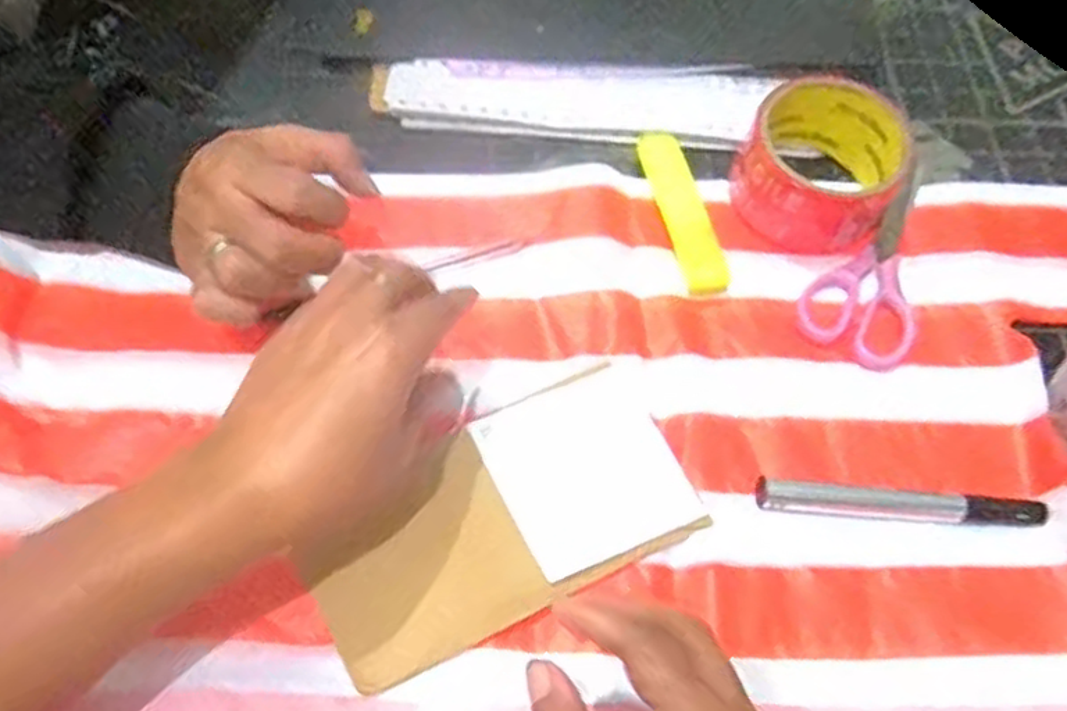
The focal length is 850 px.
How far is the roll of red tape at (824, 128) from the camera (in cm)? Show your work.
Endpoints: (732, 165), (913, 165)
Real size ≈ 10.2 cm
Size in pixels = 913 - 732 = 181 px
Distance = focal length × real size / size in pixels = 850 × 10.2 / 181 = 47.9 cm
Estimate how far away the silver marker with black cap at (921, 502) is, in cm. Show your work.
Endpoints: (755, 493), (1048, 517)
Real size ≈ 14.2 cm
Size in pixels = √((1048 - 755)² + (517 - 493)²) = 294 px
Distance = focal length × real size / size in pixels = 850 × 14.2 / 294 = 41.1 cm
